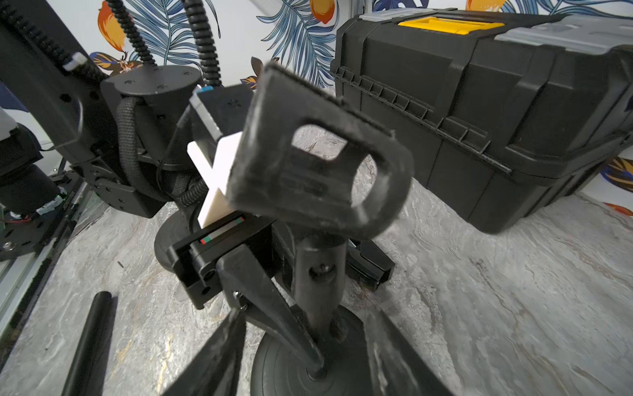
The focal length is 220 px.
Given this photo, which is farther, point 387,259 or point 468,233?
point 468,233

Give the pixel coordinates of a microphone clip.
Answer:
(321, 161)

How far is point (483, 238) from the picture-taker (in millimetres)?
279

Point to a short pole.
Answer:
(318,267)

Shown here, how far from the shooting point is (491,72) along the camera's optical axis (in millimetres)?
214

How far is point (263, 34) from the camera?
0.633m

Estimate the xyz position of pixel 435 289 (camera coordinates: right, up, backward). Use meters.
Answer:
(0.140, -0.097, -0.240)

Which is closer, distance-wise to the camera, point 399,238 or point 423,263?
point 423,263

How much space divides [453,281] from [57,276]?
49.9cm

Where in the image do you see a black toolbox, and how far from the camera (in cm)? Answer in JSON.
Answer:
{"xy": [480, 102], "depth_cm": 23.0}

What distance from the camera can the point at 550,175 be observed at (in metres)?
0.199

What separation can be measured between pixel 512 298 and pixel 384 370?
0.243 metres

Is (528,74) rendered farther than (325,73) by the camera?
No

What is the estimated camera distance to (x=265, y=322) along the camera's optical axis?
0.149m

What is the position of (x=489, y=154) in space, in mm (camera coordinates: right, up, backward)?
(188, 37, -227)

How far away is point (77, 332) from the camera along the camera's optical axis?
0.794 ft

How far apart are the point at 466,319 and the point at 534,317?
0.064m

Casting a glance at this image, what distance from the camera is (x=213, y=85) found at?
132mm

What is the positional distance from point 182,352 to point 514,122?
376mm

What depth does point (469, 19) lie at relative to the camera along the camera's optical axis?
31.7 centimetres
